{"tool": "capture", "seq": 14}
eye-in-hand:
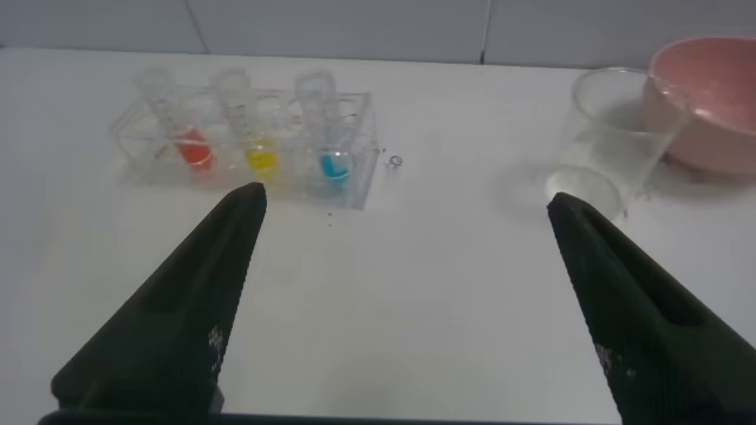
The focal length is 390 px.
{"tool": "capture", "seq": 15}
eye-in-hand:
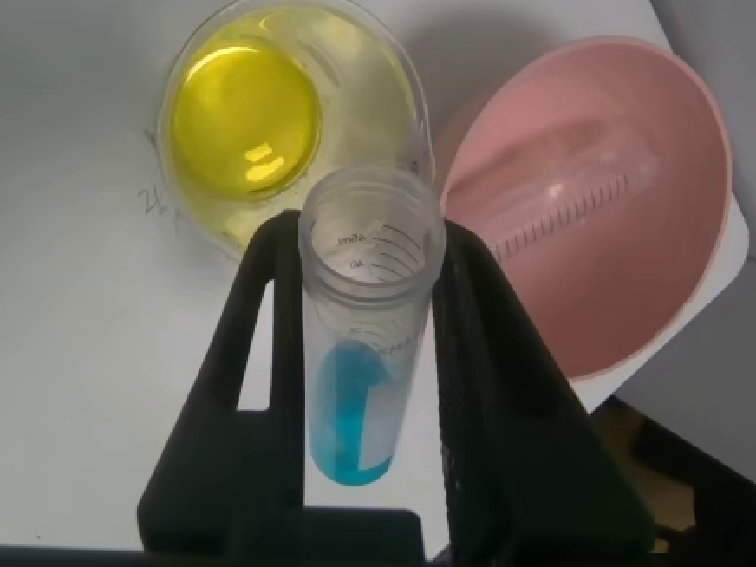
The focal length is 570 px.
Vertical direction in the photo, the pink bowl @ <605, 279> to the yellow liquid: up.
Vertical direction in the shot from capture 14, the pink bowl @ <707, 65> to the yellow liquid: down.
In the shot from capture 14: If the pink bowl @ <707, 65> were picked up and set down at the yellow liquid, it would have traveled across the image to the left.
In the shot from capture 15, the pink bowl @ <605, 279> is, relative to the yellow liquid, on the right.
